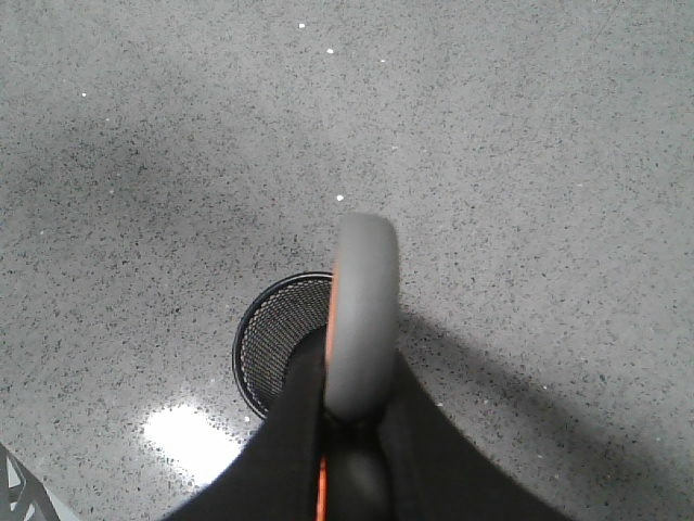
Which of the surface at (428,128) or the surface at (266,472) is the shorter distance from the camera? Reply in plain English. The surface at (266,472) is nearer.
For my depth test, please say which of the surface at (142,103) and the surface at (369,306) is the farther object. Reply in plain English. Farther: the surface at (142,103)
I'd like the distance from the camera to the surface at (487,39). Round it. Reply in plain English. It's about 49 cm away.
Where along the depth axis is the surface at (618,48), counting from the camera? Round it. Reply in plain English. 46 cm.
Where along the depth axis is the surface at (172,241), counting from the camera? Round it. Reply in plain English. 44 cm or so.
